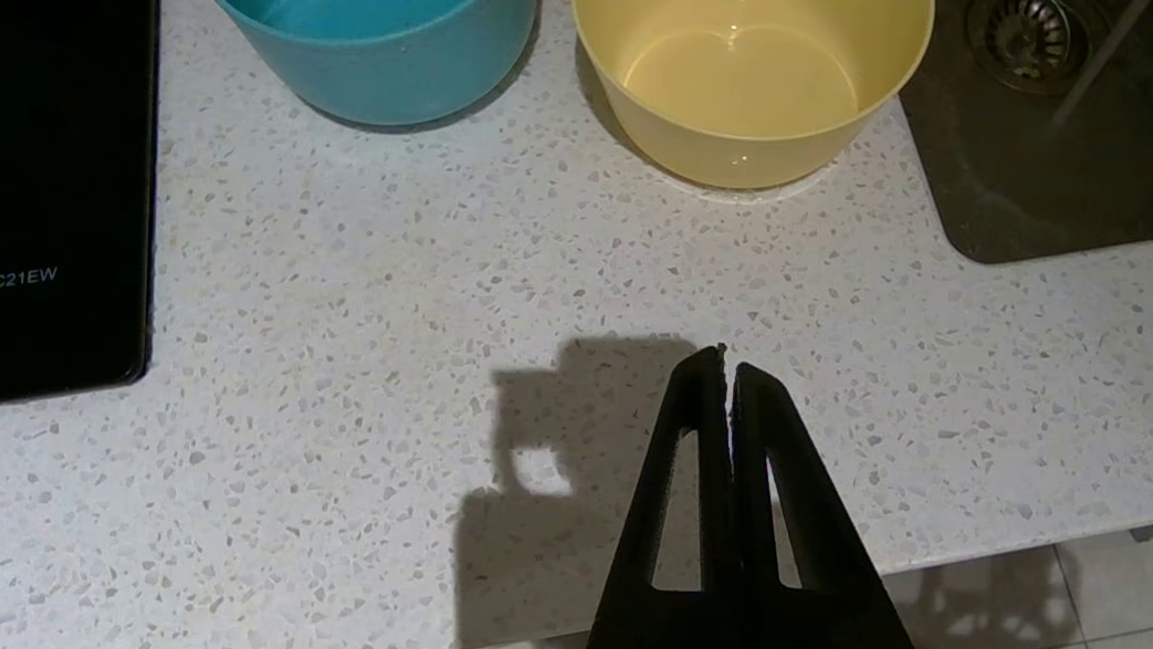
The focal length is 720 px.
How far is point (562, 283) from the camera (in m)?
0.270
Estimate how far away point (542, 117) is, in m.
0.291
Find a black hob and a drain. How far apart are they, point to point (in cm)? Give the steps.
Black hob: pixel (52, 62), depth ≈ 28.0 cm
Drain: pixel (1029, 34), depth ≈ 30.6 cm
Gap in the image plane ≈ 39.7 cm
Depth gap = 30.6 − 28.0 = 2.6 cm
Total distance = √(gap in the image plane² + depth gap²) = √(39.7² + 2.6²) = 39.8 cm
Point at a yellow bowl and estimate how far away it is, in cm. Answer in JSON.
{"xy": [750, 81], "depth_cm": 29.6}
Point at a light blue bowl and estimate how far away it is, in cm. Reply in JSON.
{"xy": [390, 62], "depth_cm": 24.2}
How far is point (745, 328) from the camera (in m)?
0.267
